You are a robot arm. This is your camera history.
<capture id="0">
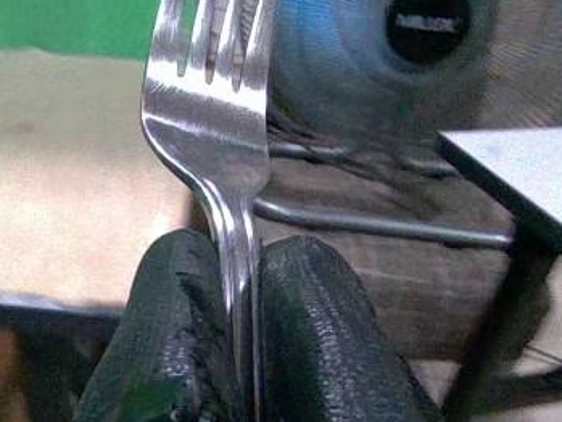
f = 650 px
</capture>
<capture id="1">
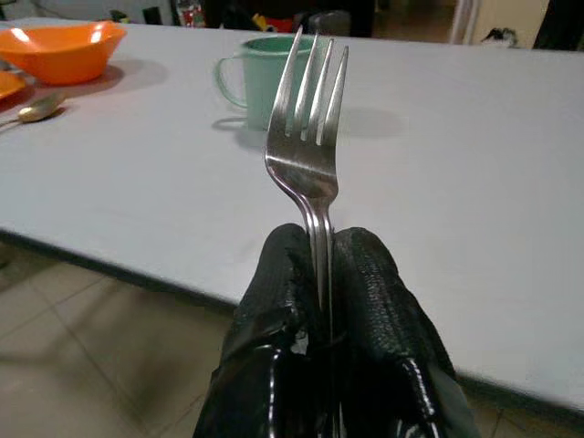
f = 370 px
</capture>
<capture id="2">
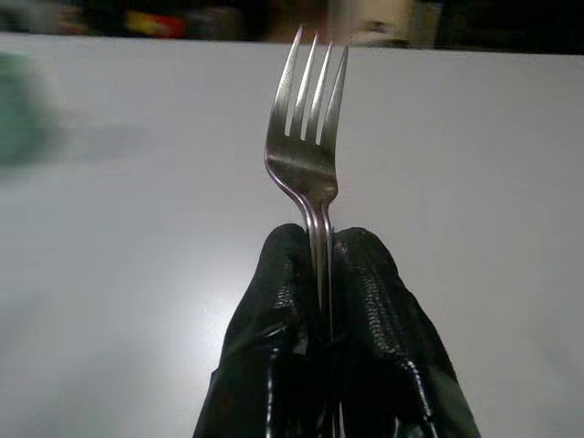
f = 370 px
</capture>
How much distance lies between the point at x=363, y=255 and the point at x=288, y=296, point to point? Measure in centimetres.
2.1 centimetres
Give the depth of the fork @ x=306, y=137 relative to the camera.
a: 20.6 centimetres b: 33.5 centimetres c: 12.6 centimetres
c: 12.6 centimetres
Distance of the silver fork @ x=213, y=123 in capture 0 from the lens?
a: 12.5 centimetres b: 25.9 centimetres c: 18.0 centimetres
a: 12.5 centimetres
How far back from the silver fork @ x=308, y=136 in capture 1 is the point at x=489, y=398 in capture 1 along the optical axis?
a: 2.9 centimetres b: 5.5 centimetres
b: 5.5 centimetres
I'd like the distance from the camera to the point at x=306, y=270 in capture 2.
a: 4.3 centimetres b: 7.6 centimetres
b: 7.6 centimetres
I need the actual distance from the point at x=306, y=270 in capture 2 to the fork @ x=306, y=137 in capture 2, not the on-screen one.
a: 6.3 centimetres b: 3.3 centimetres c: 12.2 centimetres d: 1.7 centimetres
a: 6.3 centimetres
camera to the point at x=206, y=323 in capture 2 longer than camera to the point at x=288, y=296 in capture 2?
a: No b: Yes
b: Yes
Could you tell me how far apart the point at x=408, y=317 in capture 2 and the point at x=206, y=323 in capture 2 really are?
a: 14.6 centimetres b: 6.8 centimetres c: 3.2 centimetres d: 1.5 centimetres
a: 14.6 centimetres
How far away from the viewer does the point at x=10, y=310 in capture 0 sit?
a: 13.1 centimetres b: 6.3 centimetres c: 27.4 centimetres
c: 27.4 centimetres
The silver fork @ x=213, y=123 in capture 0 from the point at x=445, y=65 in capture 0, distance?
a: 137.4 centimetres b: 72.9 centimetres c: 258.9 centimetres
b: 72.9 centimetres
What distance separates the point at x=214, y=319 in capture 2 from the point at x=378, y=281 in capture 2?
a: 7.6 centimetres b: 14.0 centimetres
b: 14.0 centimetres
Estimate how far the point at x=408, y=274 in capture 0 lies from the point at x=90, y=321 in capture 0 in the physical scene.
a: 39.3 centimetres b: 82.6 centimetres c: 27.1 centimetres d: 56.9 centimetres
d: 56.9 centimetres
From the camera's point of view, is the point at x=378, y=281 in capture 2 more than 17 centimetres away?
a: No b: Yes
a: No
